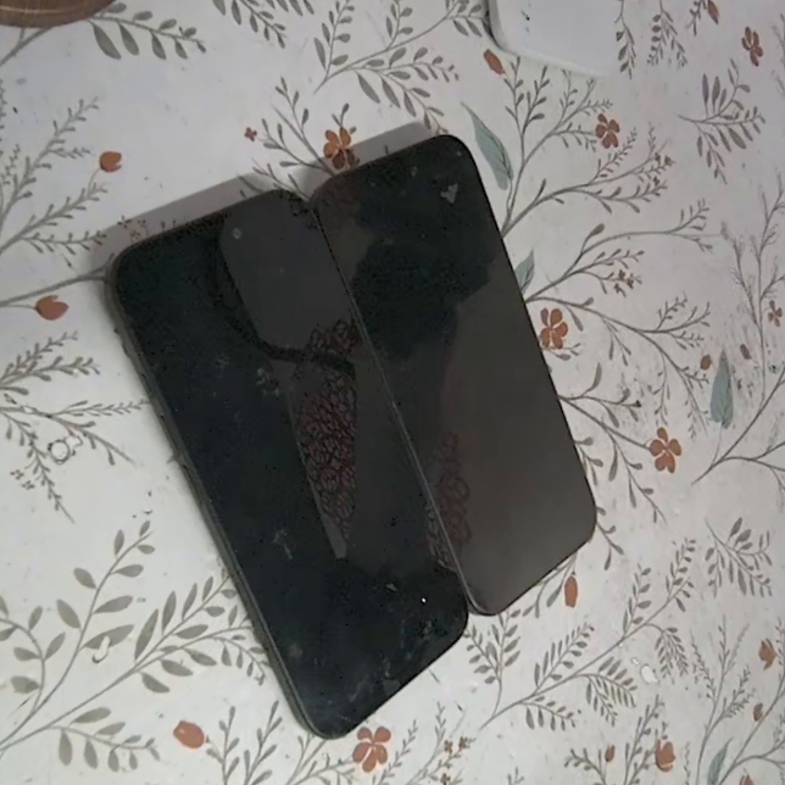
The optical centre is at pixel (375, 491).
Determine the 3D coordinates of the phone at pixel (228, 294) in the camera frame, defined as x right, y up, z backward, and express them in cm.
=> [-2.4, 5.4, -23.6]
